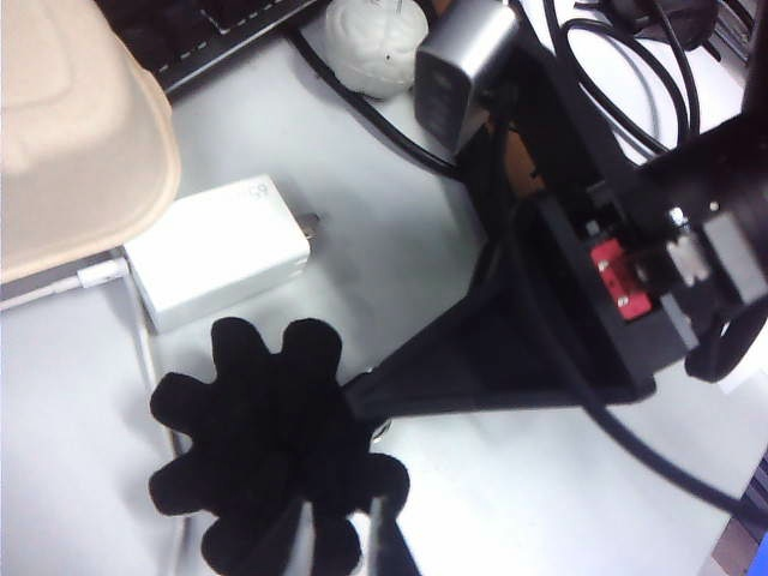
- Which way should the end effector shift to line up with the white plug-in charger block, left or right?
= left
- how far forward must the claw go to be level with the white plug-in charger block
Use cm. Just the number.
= 13.9
